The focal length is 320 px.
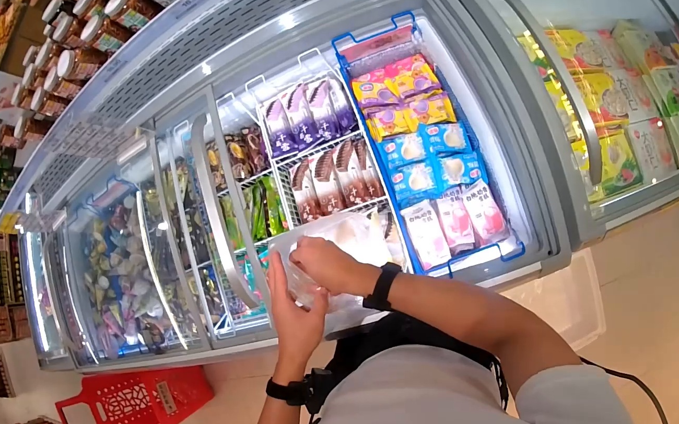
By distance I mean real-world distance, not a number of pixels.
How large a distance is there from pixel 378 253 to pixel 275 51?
2.000ft

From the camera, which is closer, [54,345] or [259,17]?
[259,17]

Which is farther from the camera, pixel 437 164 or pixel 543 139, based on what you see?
pixel 437 164

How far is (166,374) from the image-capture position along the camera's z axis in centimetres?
143.1

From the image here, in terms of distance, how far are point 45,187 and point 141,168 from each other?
2.243ft

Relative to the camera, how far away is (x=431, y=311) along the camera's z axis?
41.0 cm

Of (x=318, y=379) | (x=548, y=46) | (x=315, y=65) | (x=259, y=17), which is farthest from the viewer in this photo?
(x=315, y=65)

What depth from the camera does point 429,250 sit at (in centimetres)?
79.9

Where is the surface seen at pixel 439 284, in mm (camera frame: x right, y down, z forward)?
(141, 98, 430)

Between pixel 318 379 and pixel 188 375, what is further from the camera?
pixel 188 375

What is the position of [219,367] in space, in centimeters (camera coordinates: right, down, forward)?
(-70.2, 91.4, 165.5)

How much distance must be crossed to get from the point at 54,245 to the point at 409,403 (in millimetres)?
1620

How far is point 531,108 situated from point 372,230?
0.50 m

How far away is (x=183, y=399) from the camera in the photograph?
55.89 inches

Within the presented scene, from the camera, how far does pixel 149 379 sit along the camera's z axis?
4.337 ft

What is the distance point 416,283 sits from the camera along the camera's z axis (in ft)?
1.44

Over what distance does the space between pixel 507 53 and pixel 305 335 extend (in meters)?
0.70

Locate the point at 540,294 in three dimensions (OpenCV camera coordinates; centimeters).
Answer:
(87.7, 31.8, 116.5)

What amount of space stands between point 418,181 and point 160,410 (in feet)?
5.27

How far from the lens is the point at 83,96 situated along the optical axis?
60.2 centimetres

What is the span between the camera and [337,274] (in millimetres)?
464

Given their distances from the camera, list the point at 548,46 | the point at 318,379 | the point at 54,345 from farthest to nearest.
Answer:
the point at 54,345, the point at 548,46, the point at 318,379

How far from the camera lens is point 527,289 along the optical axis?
1186mm
